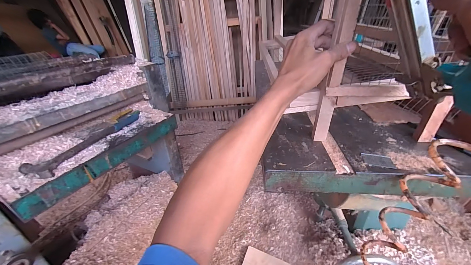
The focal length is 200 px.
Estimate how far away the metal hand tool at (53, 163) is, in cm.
63.0
